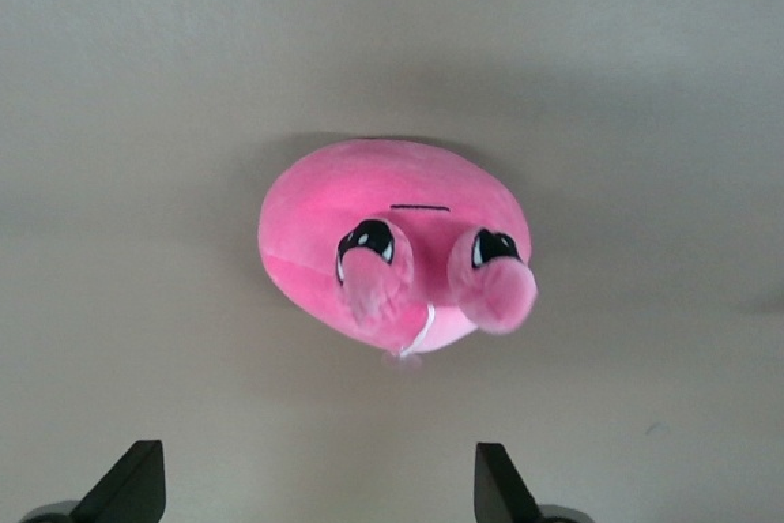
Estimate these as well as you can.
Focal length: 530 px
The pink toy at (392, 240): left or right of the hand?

right

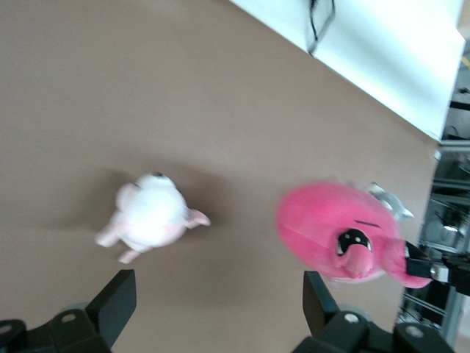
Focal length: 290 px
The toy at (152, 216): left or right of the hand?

left

